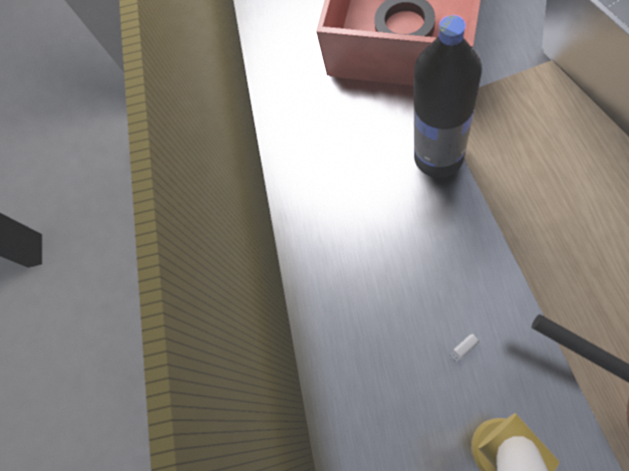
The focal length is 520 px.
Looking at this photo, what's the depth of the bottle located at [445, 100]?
65.4 cm
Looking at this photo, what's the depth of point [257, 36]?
103.3 cm
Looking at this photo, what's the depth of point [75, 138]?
220.6 cm
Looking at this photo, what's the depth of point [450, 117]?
69.1 cm
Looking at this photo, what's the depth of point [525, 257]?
79.0 cm
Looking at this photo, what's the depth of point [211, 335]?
56.3 cm
